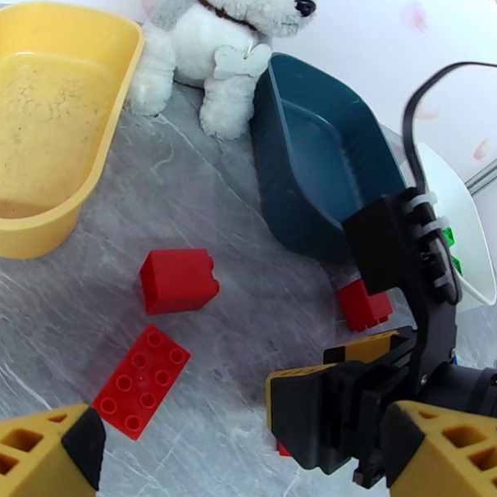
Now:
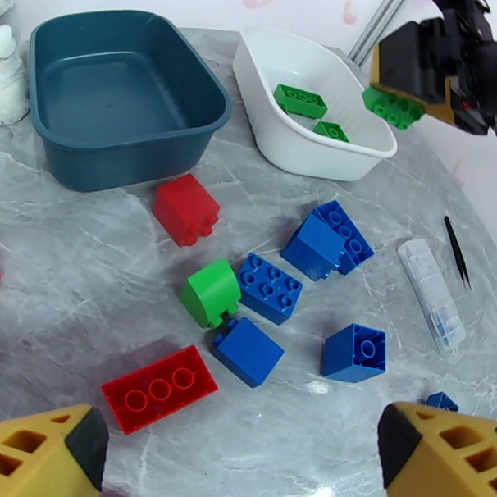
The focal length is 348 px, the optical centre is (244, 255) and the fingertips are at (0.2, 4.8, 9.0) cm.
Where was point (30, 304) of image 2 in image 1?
[229, 337]
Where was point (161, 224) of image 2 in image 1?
[339, 305]
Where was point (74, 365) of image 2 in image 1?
[256, 405]
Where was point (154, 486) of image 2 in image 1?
out of view
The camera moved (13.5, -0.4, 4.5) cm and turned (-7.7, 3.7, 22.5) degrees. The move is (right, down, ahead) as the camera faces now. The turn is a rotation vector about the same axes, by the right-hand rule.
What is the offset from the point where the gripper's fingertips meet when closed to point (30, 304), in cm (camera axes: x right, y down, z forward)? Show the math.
Match in image 1: (229, 337)
Lens distortion: too large to triangulate
Estimated depth ≈ 19.8 cm
Right of the camera ≈ -14.4 cm
Down from the camera ≈ 3.3 cm
From the fingertips = (right, down, depth) - fingertips = (-14.4, 3.3, 19.8) - (0.2, 4.8, 9.0) = (-14.6, -1.5, 10.8) cm
Between the fingers? no
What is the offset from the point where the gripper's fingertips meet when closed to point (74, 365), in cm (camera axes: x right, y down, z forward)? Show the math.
Match in image 1: (256, 405)
Lens distortion: too large to triangulate
Estimated depth ≈ 19.1 cm
Right of the camera ≈ -10.8 cm
Down from the camera ≈ 6.9 cm
From the fingertips = (right, down, depth) - fingertips = (-10.8, 6.9, 19.1) - (0.2, 4.8, 9.0) = (-11.0, 2.1, 10.1) cm
Between the fingers? no
